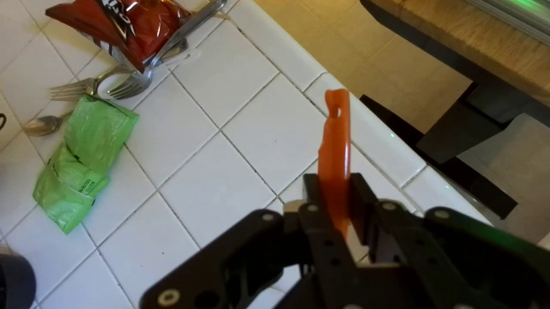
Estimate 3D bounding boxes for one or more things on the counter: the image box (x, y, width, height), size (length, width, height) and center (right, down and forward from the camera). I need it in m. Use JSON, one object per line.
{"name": "green packet", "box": [33, 164, 61, 70], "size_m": [0.092, 0.055, 0.026], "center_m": [-0.287, 0.058, 0.429]}
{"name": "green packet", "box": [49, 142, 60, 55], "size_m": [0.085, 0.038, 0.027], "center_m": [-0.265, 0.024, 0.429]}
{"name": "green packet", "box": [64, 95, 75, 80], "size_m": [0.091, 0.081, 0.030], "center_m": [-0.238, -0.029, 0.431]}

